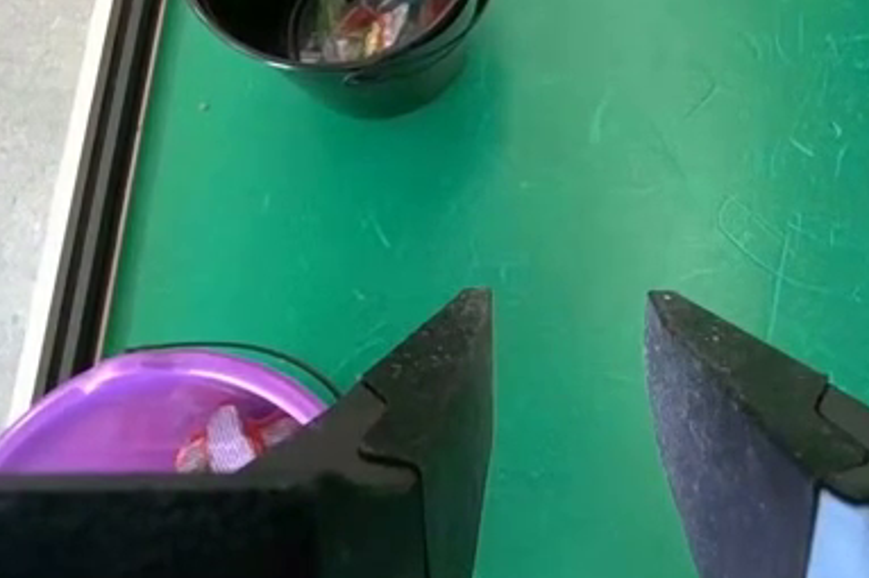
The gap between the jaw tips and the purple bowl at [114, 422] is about 26.1cm.
